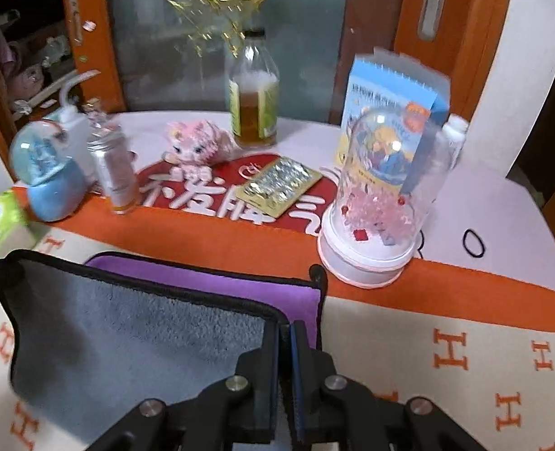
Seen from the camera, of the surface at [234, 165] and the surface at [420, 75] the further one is the surface at [234, 165].
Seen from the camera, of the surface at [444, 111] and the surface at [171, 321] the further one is the surface at [444, 111].
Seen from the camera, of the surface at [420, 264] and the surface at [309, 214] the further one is the surface at [309, 214].
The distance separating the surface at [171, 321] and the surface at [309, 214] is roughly 24.0 centimeters.
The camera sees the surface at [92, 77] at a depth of 53.6 centimeters.
